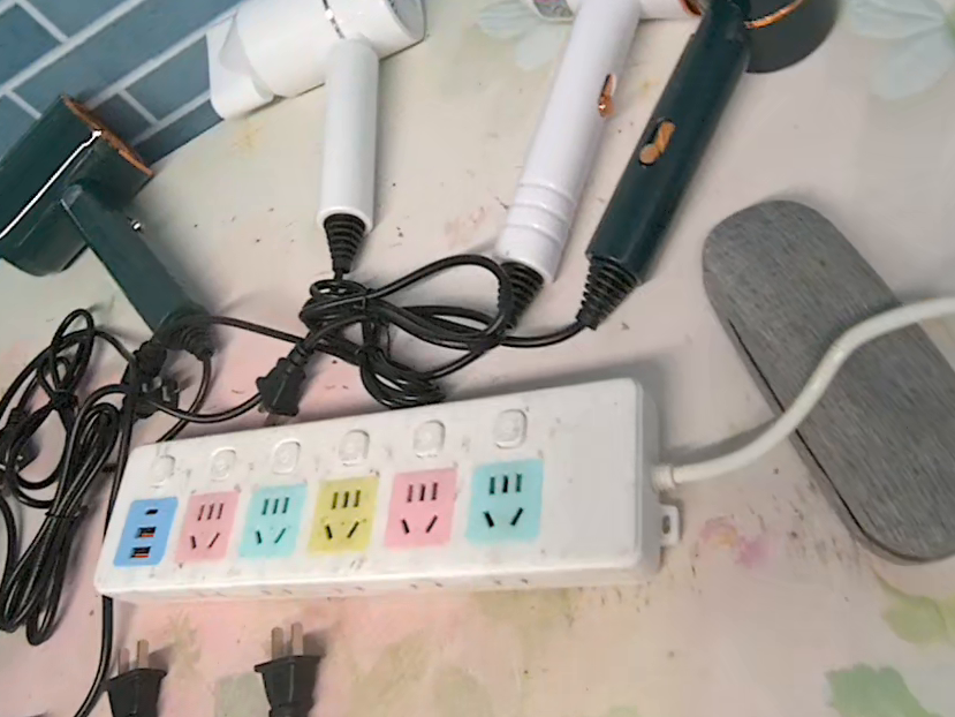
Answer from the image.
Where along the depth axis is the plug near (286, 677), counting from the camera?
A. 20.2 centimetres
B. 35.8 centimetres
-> B
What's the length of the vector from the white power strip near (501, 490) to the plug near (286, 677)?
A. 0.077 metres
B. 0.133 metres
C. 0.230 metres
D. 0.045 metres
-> B
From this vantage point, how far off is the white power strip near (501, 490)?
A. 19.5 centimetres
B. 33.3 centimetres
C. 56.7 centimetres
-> B
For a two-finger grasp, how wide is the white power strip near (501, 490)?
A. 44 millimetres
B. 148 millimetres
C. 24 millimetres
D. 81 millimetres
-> D
